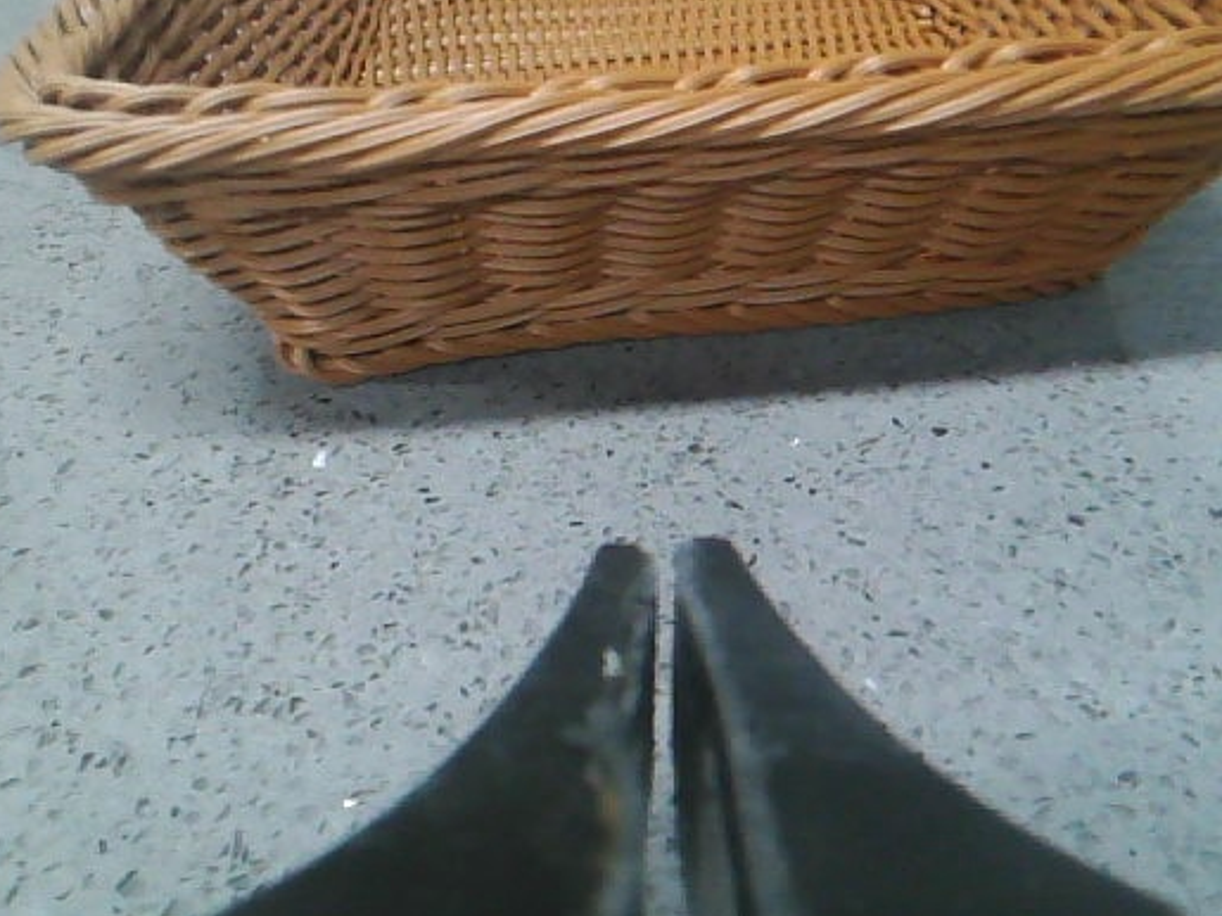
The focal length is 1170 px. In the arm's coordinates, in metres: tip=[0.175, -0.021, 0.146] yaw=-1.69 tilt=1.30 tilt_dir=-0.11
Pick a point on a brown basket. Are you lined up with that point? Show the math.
Brown basket: pixel (468, 88)
Going straight down, the gripper lands at: (650, 910)
Gap right in the picture ~ -0.029 m
Gap up in the picture ~ 0.096 m
Picture right, in the arm's axes = (cos(yaw), sin(yaw)) = (cos(-1.69), sin(-1.69)) = (-0.119, -0.993)
Picture up, in the arm's axes = (-sin(yaw), cos(yaw)) = (0.993, -0.119)
Move = gap right * picture right + gap up * picture up = -0.029 * (-0.119, -0.993) + 0.096 * (0.993, -0.119) = (0.099, 0.017) m
New position = tip + move = (0.175, -0.021) + (0.099, 0.017) = (0.274, -0.004) m
Length of the move = sqrt(0.099**2 + 0.017**2) = 0.100 m
Lined up (within 0.02 m)? 0.100 >= 0.02, so no
